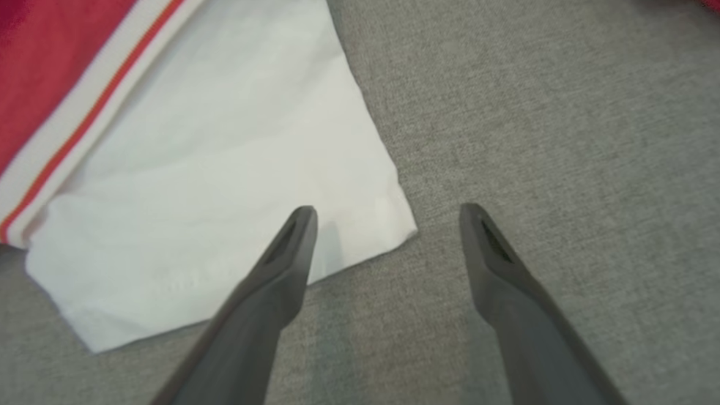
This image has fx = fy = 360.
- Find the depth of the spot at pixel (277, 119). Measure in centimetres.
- 13.0 centimetres
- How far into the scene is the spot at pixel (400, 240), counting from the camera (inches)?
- 4.5 inches
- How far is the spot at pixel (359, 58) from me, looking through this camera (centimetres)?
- 13.9 centimetres
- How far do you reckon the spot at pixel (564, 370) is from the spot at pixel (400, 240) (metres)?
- 0.061 metres
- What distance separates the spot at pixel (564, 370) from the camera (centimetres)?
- 6.0 centimetres
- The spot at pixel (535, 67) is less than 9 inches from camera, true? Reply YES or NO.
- YES
